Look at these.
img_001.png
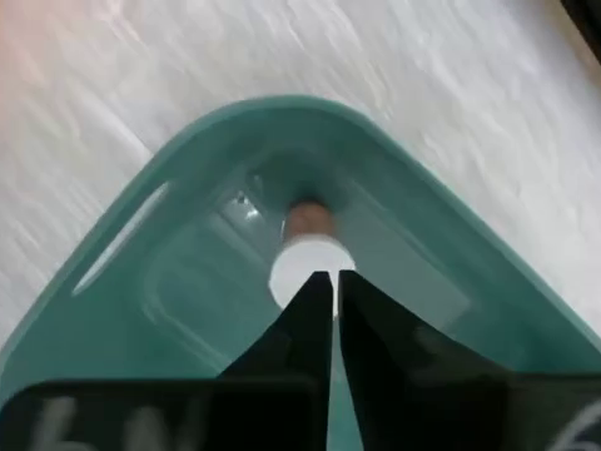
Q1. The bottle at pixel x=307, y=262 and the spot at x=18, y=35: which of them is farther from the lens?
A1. the spot at x=18, y=35

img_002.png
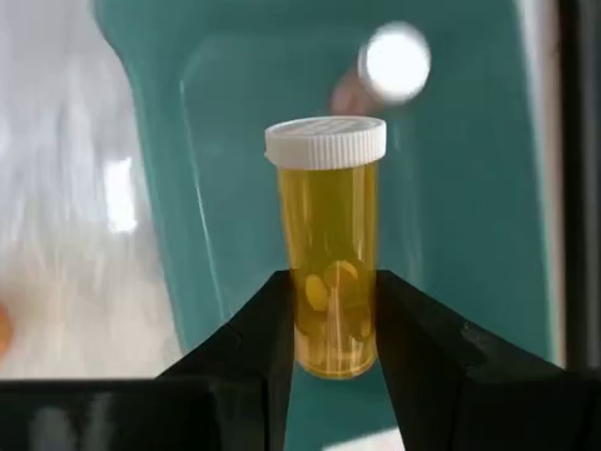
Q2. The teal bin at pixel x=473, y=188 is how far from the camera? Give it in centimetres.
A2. ~17.0 cm

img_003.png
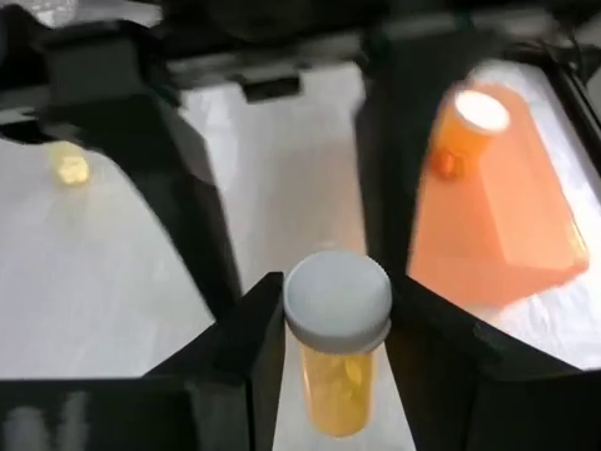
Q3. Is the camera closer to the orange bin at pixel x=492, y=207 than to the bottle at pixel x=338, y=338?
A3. no

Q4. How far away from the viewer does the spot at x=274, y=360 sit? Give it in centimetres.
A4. ~8.0 cm

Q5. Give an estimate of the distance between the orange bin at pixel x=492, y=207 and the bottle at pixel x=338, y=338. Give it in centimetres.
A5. ~30.0 cm

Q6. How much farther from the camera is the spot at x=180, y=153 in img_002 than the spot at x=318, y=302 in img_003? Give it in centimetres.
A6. 10.6 cm

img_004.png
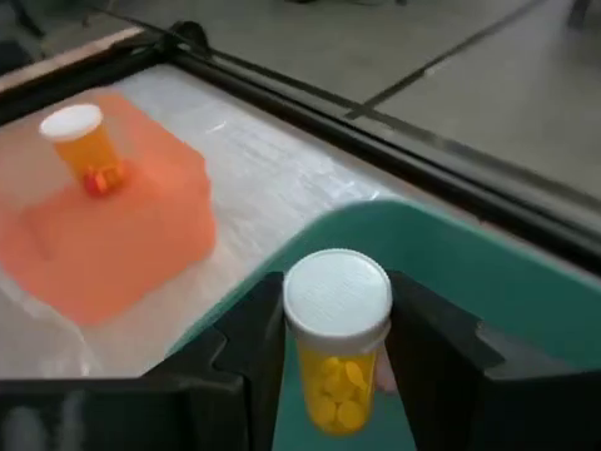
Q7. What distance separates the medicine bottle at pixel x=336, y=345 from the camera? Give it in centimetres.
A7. ~8.8 cm

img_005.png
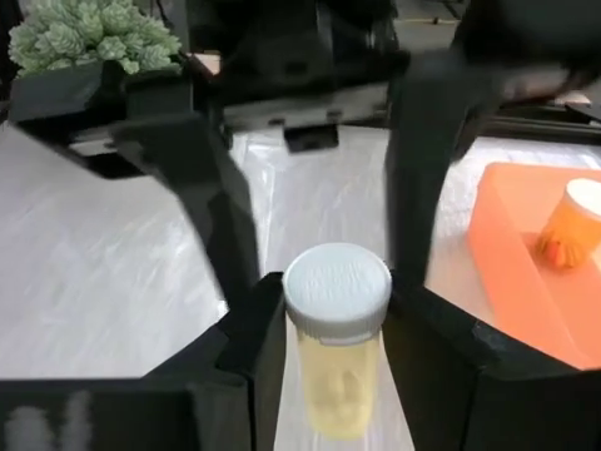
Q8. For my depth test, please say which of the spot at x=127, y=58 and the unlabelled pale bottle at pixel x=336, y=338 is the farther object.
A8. the spot at x=127, y=58

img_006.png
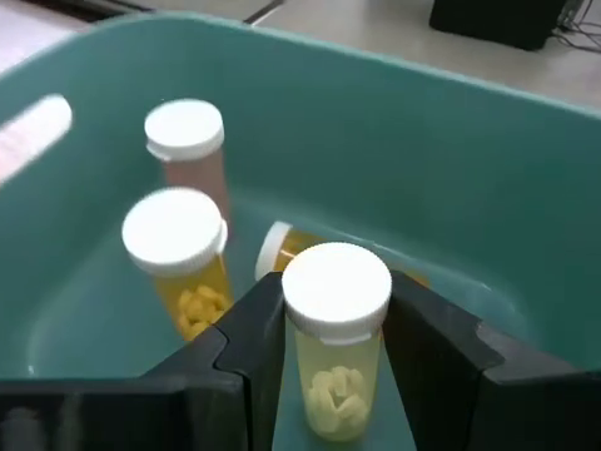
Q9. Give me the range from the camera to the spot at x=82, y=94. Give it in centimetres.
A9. ~14.8 cm

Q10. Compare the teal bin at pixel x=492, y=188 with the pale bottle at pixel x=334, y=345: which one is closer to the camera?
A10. the pale bottle

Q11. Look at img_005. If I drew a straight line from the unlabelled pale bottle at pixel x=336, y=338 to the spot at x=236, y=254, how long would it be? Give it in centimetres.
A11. ~3.9 cm

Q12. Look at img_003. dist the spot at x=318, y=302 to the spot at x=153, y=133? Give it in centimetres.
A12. ~5.1 cm

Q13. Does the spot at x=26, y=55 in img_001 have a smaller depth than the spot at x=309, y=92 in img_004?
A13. yes

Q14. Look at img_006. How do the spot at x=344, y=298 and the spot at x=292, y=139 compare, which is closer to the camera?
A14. the spot at x=344, y=298

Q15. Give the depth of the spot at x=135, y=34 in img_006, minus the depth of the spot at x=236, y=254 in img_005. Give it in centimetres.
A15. 4.0 cm

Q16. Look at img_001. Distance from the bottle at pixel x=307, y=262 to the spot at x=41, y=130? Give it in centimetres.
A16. ~13.0 cm

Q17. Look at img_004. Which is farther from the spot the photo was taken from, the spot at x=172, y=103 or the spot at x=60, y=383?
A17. the spot at x=172, y=103

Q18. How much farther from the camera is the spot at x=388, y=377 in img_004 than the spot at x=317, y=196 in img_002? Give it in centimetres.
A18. 11.2 cm

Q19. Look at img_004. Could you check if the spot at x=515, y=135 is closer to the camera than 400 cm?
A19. yes

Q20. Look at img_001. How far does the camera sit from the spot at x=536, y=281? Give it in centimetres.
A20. ~19.3 cm

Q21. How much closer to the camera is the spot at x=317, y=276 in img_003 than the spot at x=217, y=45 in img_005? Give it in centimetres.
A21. 3.2 cm

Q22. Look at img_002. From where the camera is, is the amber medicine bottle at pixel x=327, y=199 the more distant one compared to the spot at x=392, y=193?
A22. no

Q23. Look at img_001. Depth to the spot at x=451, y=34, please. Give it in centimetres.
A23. ~15.8 cm

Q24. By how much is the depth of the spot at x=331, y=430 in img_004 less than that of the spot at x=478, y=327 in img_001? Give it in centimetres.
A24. 7.5 cm

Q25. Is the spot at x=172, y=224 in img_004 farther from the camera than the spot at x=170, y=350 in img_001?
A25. yes

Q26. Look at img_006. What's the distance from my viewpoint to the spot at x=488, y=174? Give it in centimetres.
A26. ~13.9 cm

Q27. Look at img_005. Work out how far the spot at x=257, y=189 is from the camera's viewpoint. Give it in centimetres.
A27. ~38.0 cm

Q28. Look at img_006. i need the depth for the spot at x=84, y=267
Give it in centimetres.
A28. ~16.8 cm

